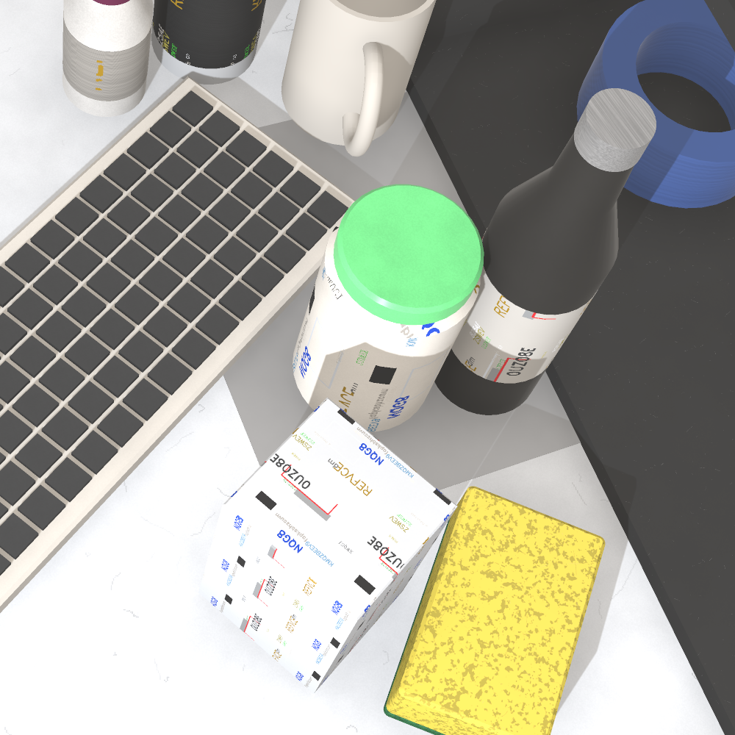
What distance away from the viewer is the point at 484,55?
3.024 feet

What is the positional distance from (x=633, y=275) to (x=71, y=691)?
37.9 cm

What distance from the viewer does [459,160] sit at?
88.5 cm

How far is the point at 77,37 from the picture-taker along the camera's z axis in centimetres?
81.5

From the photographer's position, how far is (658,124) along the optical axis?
861mm

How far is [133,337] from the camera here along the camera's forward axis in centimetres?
79.4

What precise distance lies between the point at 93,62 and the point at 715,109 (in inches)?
14.55

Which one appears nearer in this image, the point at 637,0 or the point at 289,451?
the point at 289,451

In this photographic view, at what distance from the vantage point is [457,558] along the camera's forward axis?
74.9cm

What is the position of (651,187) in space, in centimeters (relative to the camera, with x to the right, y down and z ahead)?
(16.1, -10.2, 88.6)

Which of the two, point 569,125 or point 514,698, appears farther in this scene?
point 569,125

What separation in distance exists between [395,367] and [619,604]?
17.7 centimetres

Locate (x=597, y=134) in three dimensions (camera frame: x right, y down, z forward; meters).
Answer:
(0.093, -0.094, 0.634)

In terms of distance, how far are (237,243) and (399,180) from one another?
111 mm

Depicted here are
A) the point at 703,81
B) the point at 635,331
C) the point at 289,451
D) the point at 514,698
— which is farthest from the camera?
the point at 703,81

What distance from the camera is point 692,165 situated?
860 mm

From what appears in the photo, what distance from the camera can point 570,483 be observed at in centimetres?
82.3
